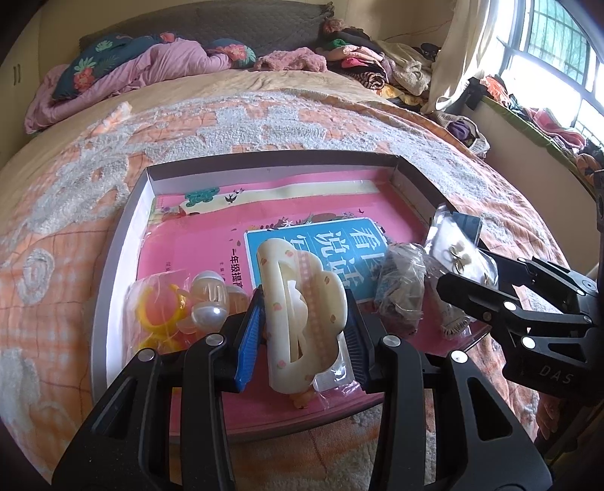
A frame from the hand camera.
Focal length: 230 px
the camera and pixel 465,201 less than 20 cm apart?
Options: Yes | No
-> No
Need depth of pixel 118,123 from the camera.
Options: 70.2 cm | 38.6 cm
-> 38.6 cm
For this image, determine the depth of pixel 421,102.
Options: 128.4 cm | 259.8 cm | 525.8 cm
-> 128.4 cm
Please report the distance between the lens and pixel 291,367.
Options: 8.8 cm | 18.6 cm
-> 8.8 cm
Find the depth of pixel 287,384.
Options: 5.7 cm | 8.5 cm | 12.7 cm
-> 8.5 cm
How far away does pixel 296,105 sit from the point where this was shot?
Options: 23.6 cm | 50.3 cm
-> 50.3 cm
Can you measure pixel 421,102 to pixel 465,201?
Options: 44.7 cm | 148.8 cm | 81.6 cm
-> 148.8 cm
